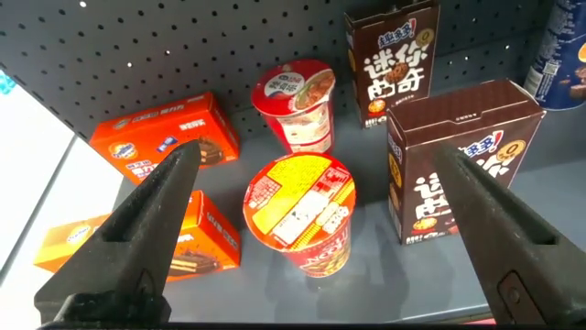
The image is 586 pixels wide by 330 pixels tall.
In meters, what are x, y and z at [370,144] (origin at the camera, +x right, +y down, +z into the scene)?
(0.108, -0.032, 0.410)

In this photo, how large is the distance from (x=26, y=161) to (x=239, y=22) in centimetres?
265.7

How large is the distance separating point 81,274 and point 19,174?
2809 millimetres

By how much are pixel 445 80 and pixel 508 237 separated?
1.368 ft

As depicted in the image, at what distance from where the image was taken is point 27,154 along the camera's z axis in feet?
7.275

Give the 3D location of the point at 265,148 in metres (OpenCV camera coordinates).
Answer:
(-0.039, -0.029, 0.461)

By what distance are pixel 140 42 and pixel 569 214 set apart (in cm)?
49.2

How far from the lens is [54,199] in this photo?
7.351 ft

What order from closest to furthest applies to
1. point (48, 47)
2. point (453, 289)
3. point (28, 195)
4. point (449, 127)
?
point (449, 127) → point (453, 289) → point (48, 47) → point (28, 195)

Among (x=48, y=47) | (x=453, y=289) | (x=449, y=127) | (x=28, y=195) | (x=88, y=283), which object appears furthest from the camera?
(x=28, y=195)

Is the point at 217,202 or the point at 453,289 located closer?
the point at 453,289

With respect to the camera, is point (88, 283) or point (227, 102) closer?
point (88, 283)

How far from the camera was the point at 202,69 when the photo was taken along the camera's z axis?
38.8 cm

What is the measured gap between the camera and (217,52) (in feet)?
1.224

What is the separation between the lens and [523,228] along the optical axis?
3.13 inches

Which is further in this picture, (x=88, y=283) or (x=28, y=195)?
(x=28, y=195)

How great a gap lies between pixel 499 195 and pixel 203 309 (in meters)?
0.316

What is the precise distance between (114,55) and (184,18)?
3.96 inches

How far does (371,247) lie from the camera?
0.317 meters

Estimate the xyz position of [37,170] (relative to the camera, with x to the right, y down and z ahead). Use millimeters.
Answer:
(-1935, 21, 2261)

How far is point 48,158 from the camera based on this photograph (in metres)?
2.382

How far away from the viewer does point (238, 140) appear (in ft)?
1.567

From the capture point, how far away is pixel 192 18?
0.340 meters
